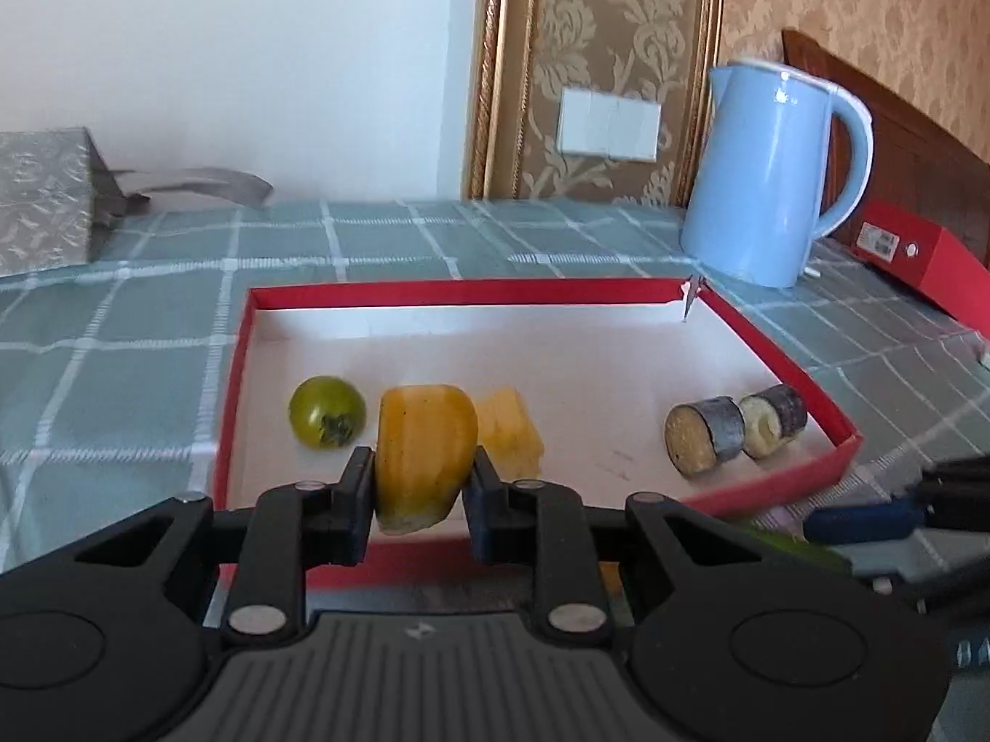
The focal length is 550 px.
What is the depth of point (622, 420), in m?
0.278
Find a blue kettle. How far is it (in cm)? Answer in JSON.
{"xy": [774, 180], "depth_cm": 45.4}
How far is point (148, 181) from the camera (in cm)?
50.3
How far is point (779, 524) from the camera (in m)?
0.211
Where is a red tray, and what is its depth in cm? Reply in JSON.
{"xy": [782, 369], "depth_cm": 28.3}
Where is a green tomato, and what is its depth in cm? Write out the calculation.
Position in the image: (327, 422)
Edges: (288, 412), (365, 412)
Span in the image = 365 - 288 = 77 px
Real span: about 3.4 cm
Distance from the camera = focal length * real span / span in the image = 550 * 3.4 / 77 = 24.3 cm
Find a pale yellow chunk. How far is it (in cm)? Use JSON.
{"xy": [512, 442], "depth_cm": 21.8}
